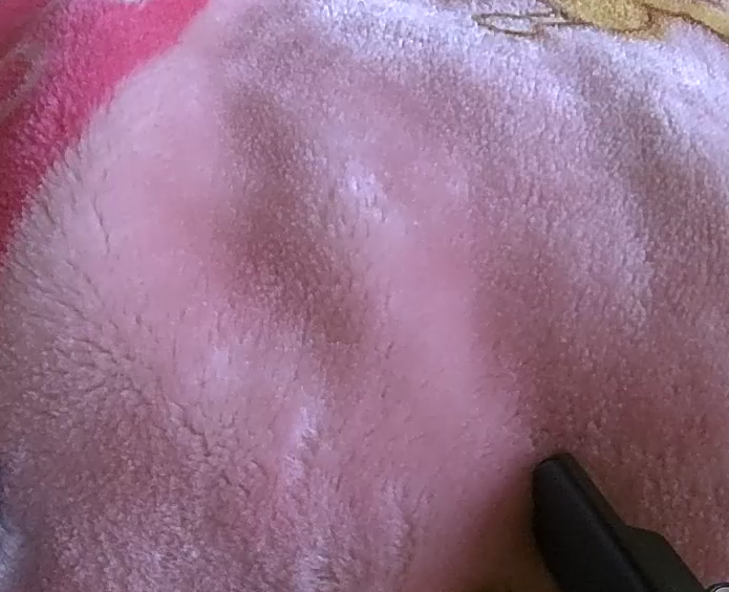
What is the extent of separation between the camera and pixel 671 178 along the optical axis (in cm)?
13.8

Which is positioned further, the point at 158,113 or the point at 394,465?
the point at 158,113

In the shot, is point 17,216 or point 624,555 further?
point 17,216

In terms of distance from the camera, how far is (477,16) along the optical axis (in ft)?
0.606

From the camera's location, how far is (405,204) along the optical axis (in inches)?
4.78

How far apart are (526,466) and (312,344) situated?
3.9cm

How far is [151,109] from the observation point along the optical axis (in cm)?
12.7

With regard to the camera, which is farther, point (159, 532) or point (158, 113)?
point (158, 113)

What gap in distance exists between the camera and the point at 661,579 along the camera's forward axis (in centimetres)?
7.3

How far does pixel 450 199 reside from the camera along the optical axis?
0.406 feet

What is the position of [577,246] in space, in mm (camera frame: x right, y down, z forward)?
(42, -9, 120)

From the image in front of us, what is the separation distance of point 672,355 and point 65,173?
118 mm

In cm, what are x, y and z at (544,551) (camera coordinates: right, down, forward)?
(2.8, 3.8, 8.9)

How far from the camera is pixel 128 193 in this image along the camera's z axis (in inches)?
4.46

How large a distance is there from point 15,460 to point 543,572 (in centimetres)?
8.3

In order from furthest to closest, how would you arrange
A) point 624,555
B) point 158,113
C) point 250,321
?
point 158,113
point 250,321
point 624,555

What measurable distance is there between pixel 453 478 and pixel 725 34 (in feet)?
0.654

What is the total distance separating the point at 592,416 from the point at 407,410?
31mm

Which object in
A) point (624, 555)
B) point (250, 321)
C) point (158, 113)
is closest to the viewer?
point (624, 555)

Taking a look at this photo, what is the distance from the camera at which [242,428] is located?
0.095 m

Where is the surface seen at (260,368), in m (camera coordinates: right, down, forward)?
(-0.016, 0.011, 0.100)

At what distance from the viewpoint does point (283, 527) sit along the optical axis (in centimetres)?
8.7

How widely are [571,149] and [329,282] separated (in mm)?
69
